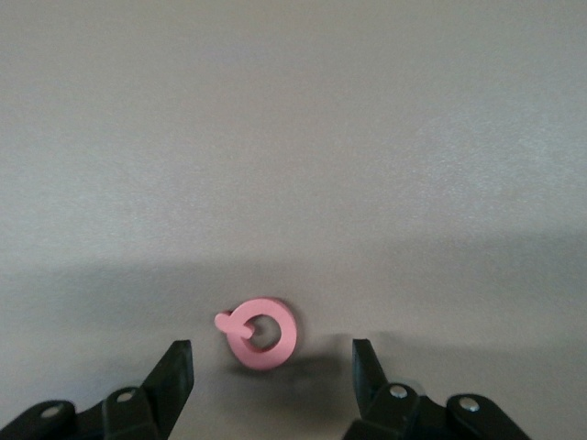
The Euclidean distance from the gripper fingertips to the red round letter seen at (260, 333) is 1.1 centimeters.
